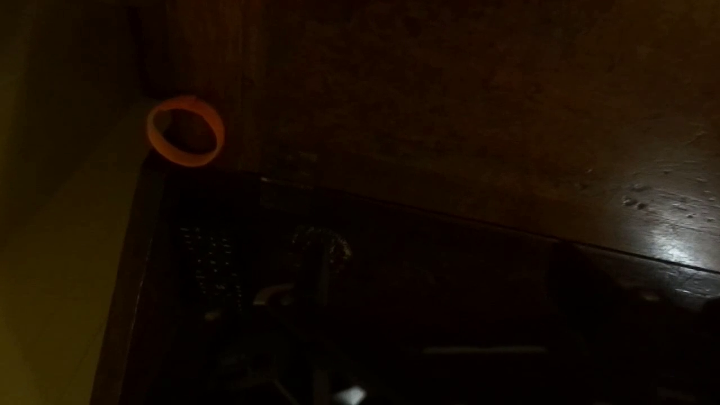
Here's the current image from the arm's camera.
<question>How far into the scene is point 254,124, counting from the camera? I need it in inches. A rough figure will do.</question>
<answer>11 inches</answer>
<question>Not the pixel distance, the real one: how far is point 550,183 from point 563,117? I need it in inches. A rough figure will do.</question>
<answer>2 inches</answer>
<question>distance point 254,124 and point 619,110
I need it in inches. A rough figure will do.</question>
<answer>10 inches</answer>
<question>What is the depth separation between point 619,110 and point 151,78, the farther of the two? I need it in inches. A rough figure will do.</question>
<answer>33 inches</answer>
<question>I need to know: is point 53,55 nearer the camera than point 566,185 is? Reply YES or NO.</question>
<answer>NO</answer>
